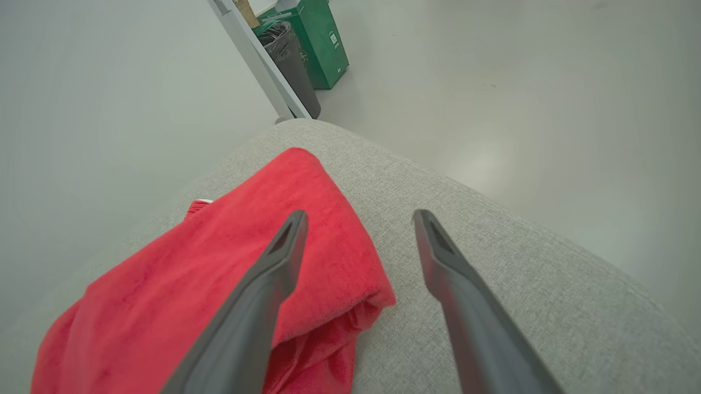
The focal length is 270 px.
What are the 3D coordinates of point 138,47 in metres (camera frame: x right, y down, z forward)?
(-0.347, -0.242, 0.423)

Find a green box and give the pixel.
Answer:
(312, 44)

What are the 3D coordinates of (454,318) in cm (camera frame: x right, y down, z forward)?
(2.7, 3.2, 7.0)

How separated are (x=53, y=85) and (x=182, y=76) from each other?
18.3 cm

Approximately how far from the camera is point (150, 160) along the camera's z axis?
0.520m

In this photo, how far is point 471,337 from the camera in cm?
6.1

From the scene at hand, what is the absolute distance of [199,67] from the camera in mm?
490

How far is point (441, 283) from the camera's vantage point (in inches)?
3.07

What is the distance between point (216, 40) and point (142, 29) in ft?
0.373

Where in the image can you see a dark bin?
(290, 61)

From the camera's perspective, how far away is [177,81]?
48.3cm

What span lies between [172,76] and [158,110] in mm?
68

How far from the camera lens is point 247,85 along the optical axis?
0.561m

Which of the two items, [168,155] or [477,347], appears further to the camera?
[168,155]

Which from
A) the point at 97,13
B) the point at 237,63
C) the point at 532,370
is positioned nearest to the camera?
the point at 532,370

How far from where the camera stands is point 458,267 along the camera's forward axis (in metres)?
0.076

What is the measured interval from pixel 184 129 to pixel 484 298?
61.2 cm

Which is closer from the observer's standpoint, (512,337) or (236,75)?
(512,337)

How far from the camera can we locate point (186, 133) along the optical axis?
538 mm
